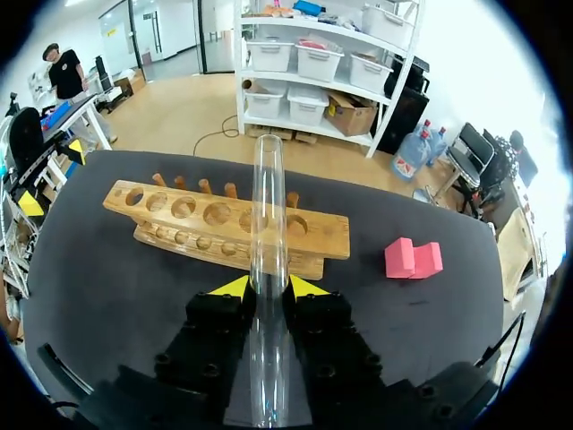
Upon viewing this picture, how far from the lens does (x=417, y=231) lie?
0.797ft

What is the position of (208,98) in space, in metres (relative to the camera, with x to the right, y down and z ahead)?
(-0.830, -1.368, 1.976)

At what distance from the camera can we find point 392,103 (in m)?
1.015

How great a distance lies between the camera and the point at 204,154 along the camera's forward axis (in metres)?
1.430

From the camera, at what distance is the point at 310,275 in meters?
0.190

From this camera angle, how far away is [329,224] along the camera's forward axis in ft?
0.467

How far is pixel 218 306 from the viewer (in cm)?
7.2

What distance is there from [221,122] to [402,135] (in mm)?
1729

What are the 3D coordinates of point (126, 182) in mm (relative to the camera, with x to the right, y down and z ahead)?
(-159, -28, 157)

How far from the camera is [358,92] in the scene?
1032 millimetres

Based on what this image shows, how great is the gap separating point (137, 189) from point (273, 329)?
174 mm

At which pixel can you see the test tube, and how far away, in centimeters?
(267,268), 9.9 centimeters

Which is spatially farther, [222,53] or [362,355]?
[222,53]

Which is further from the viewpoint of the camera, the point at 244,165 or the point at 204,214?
the point at 244,165

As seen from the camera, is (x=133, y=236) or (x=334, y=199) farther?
(x=334, y=199)

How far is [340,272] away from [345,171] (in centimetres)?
131.1

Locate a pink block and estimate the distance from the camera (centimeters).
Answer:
(412, 258), 17.8 centimeters

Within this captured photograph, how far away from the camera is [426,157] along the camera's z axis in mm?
1097

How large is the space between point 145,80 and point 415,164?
4.725m
